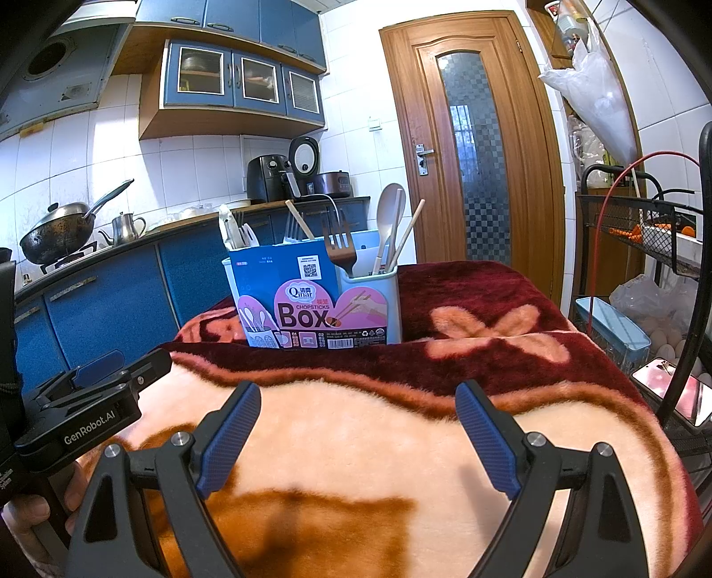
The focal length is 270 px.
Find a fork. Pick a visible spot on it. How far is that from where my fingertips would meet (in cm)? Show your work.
Where the fingertips would meet: at (359, 384), depth ~ 12.9 cm
Fork: at (339, 249), depth ~ 23.1 cm
Ahead = object depth - fingertip depth = 23.1 - 12.9 = 10.2 cm
Right of the fingertips ~ -1.6 cm
Down from the fingertips ~ -8.8 cm
Total distance = sqrt(ahead**2 + right**2 + down**2) = sqrt(10.2**2 + (-1.6)**2 + (-8.8)**2) = 13.6 cm
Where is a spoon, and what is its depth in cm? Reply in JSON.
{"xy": [386, 209], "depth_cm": 26.3}
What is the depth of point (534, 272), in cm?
123.4
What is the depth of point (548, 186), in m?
1.028
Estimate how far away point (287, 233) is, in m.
1.041
